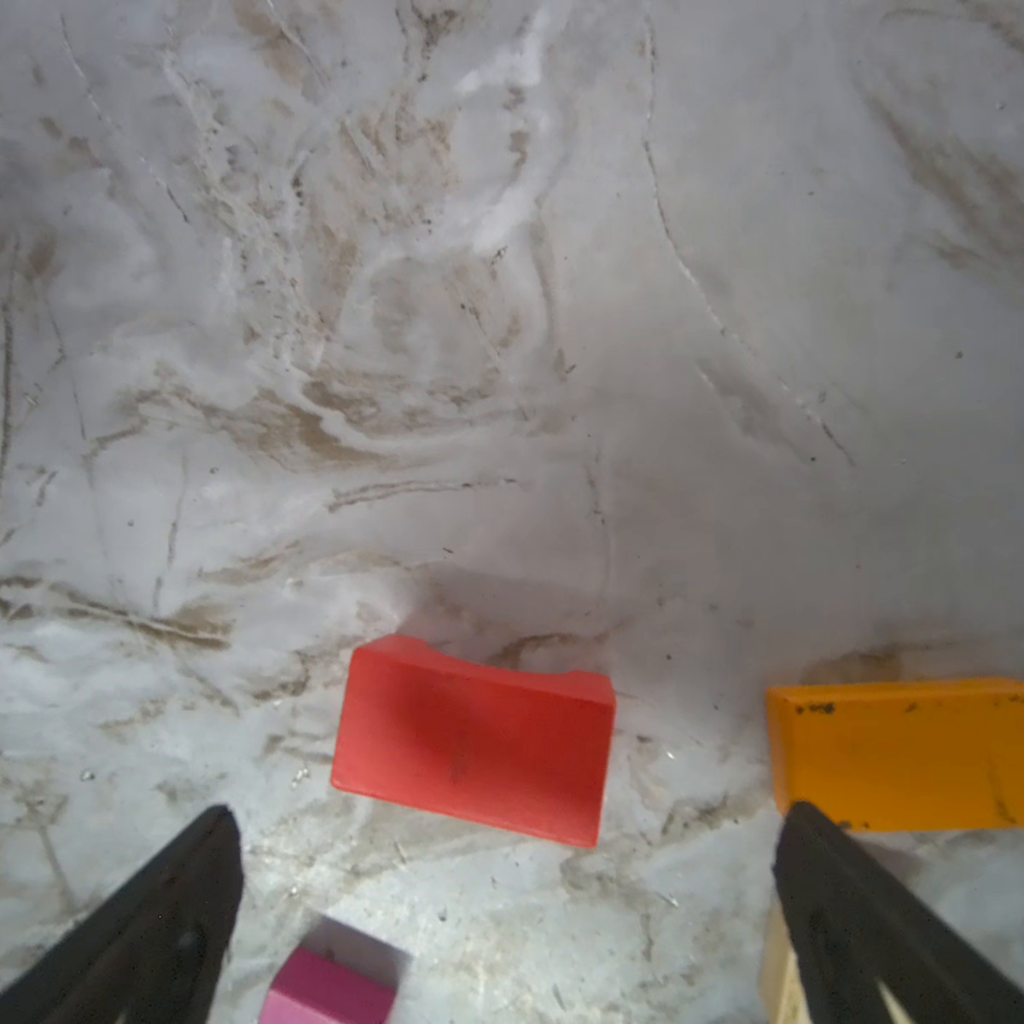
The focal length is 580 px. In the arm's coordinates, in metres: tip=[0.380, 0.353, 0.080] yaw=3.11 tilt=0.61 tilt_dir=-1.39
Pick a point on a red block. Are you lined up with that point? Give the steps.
Red block: pixel (473, 741)
Spot straight below the gripper: (524, 776)
Gap right in the picture ≈ -0.011 m
Gap up in the picture ≈ 0.007 m
Picture right, in the arm's axes = (cos(yaw), sin(yaw)) = (cos(3.11), sin(3.11)) = (-1.000, 0.032)
Picture up, in the arm's axes = (-sin(yaw), cos(yaw)) = (-0.032, -1.000)
Move = gap right · picture right + gap up · picture up = -0.011 · (-1.000, 0.032) + 0.007 · (-0.032, -1.000) = (0.011, -0.007) m
Goal = tip + move = (0.380, 0.353) + (0.011, -0.007) = (0.391, 0.346) m
Length of the move = √(0.011² + (-0.007)²) = 0.013 m
Lined up (within 0.02 m)? 0.013 < 0.02, so yes
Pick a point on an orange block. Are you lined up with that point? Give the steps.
Orange block: pixel (914, 758)
Spot straight below the gripper: (524, 776)
Gap right in the picture ≈ 0.087 m
Gap up in the picture ≈ 0.002 m
Picture right, in the arm's axes = (cos(yaw), sin(yaw)) = (cos(3.11), sin(3.11)) = (-1.000, 0.032)
Picture up, in the arm's axes = (-sin(yaw), cos(yaw)) = (-0.032, -1.000)
Move = gap right · picture right + gap up · picture up = 0.087 · (-1.000, 0.032) + 0.002 · (-0.032, -1.000) = (-0.087, 0.001) m
Goal = tip + move = (0.380, 0.353) + (-0.087, 0.001) = (0.293, 0.354) m
Length of the move = √((-0.087)² + 0.001²) = 0.087 m
Lined up (within 0.02 m)? 0.087 ≥ 0.02, so no
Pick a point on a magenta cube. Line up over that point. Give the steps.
Magenta cube: pixel (332, 991)
Spot straight below the gripper: (524, 776)
Gap right in the picture ≈ -0.052 m
Gap up in the picture ≈ -0.057 m
Picture right, in the arm's axes = (cos(yaw), sin(yaw)) = (cos(3.11), sin(3.11)) = (-1.000, 0.032)
Picture up, in the arm's axes = (-sin(yaw), cos(yaw)) = (-0.032, -1.000)
Move = gap right · picture right + gap up · picture up = -0.052 · (-1.000, 0.032) + (-0.057) · (-0.032, -1.000) = (0.054, 0.055) m
Goal = tip + move = (0.380, 0.353) + (0.054, 0.055) = (0.434, 0.408) m
Length of the move = √(0.054² + 0.055²) = 0.077 m
Lined up before moving (within 0.02 m)? 0.077 ≥ 0.02, so no
